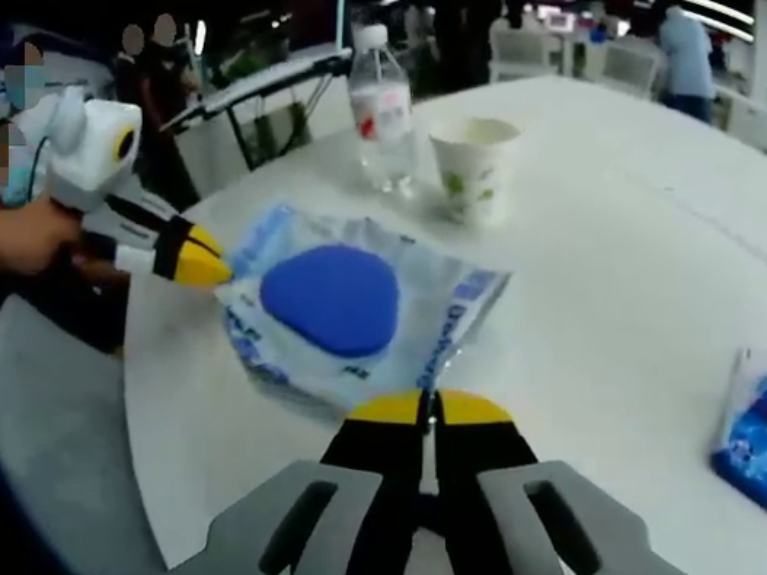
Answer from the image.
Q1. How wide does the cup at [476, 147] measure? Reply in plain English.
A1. Somewhere near 0.059 metres.

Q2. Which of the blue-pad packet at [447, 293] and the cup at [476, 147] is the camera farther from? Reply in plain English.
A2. The cup sits farther back.

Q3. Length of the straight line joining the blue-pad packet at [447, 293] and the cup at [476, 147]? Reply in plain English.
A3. They're about 0.109 metres apart.

